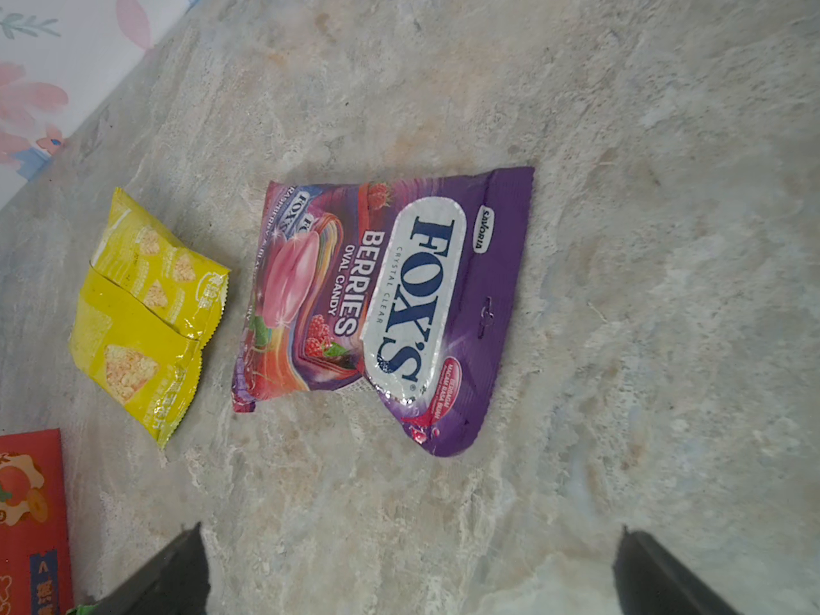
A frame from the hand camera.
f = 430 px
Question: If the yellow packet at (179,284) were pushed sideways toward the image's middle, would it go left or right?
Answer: right

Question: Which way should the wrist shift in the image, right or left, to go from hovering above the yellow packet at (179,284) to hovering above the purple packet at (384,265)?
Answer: right

